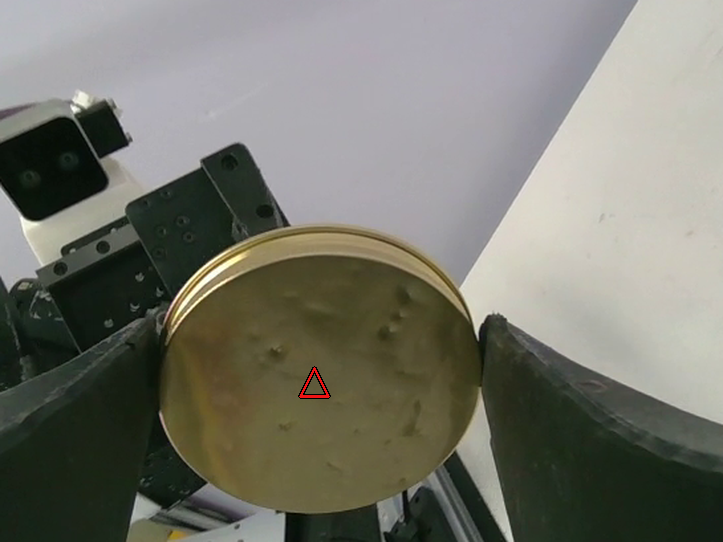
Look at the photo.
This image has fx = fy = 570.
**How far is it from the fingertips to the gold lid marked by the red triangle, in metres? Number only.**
0.018

